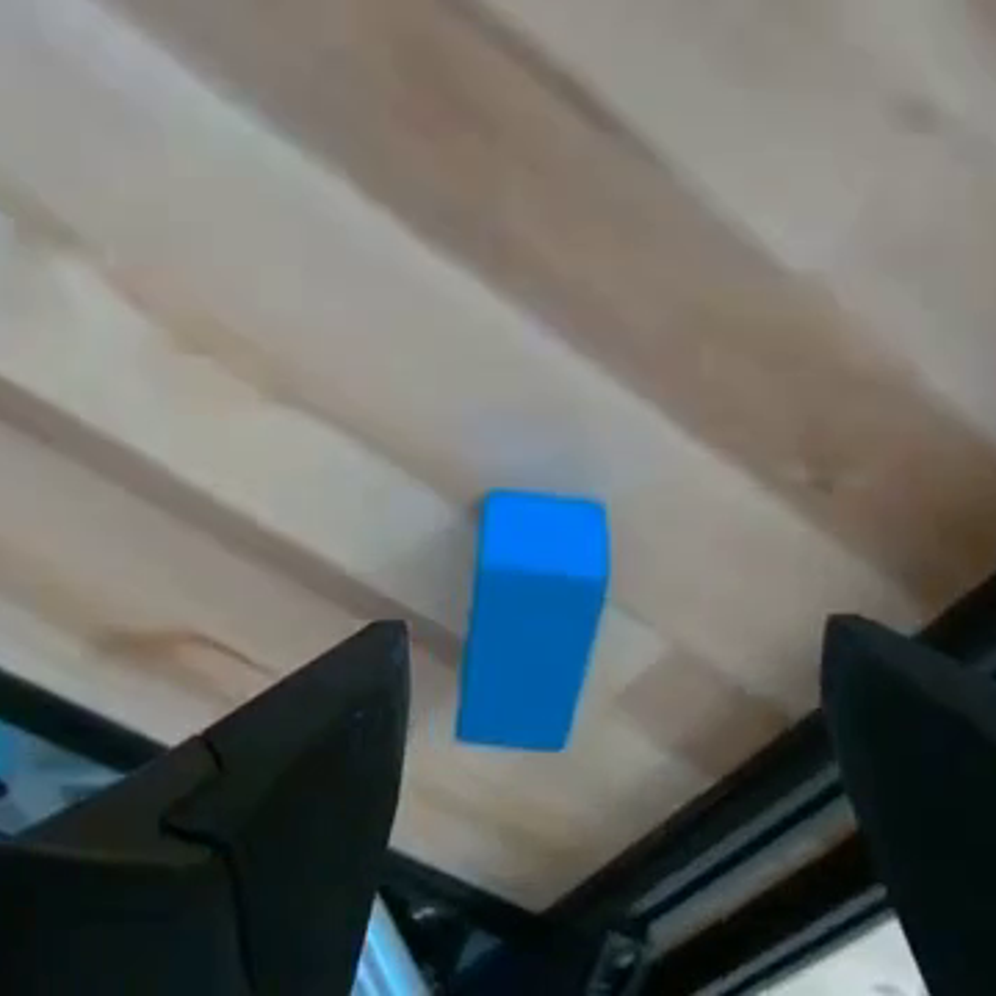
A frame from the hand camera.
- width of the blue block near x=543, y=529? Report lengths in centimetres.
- 3.0 centimetres
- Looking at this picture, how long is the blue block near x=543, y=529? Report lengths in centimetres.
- 6.8 centimetres
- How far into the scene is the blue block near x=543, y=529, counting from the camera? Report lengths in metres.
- 0.216 metres
